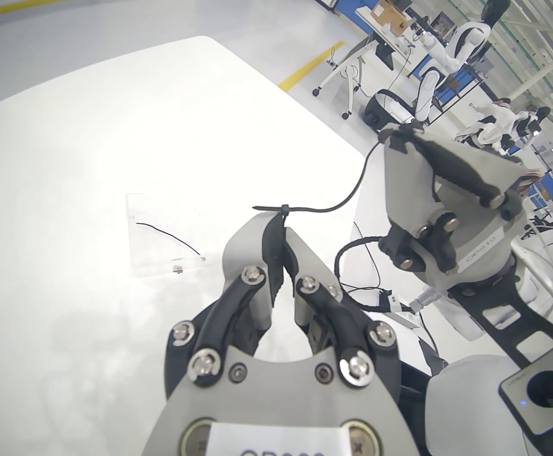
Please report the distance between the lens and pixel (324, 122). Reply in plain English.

Roughly 6.5 ft.

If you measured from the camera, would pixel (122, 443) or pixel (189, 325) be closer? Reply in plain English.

Pixel (189, 325) is the nearer one.

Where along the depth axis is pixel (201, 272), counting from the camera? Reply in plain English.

Maybe 0.9 ft.

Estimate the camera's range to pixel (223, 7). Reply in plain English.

7.0 ft from the camera.

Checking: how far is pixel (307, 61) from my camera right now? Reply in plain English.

Roughly 8.0 ft.

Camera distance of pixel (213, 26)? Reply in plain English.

Somewhere near 6.1 ft.

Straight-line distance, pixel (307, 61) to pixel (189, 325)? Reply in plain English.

Somewhere around 10.4 ft.

